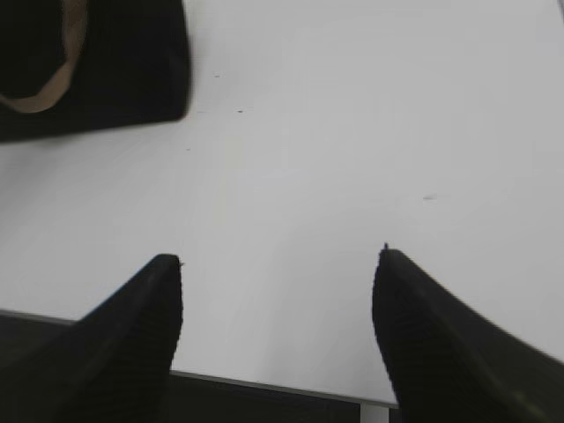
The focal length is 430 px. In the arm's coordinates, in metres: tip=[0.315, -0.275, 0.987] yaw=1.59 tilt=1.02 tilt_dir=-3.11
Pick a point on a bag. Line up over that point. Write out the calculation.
Bag: pixel (107, 62)
Going straight down, the gripper lands at: (283, 410)
Error right in the image: about -0.162 m
Error up in the image: about 0.295 m
Image right, in the arm's axes = (cos(yaw), sin(yaw)) = (cos(1.59), sin(1.59)) = (-0.019, 1.000)
Image up, in the arm's axes = (-sin(yaw), cos(yaw)) = (-1.000, -0.019)
Move = error right * image right + error up * image up = -0.162 * (-0.019, 1.000) + 0.295 * (-1.000, -0.019) = (-0.292, -0.168) m
Goal = tip + move = (0.315, -0.275) + (-0.292, -0.168) = (0.023, -0.443) m
Distance to move = sqrt((-0.292)^2 + (-0.168)^2) = 0.337 m
Lined up before moving (within 0.02 m)? 0.337 >= 0.02, so no
